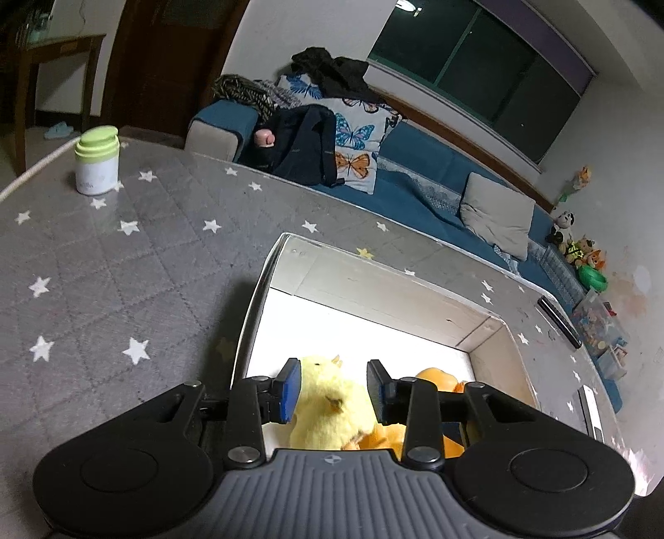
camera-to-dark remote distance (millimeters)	595
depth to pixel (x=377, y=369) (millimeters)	138
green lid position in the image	(x=97, y=142)
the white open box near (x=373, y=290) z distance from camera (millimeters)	302
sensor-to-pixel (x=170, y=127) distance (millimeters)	1737
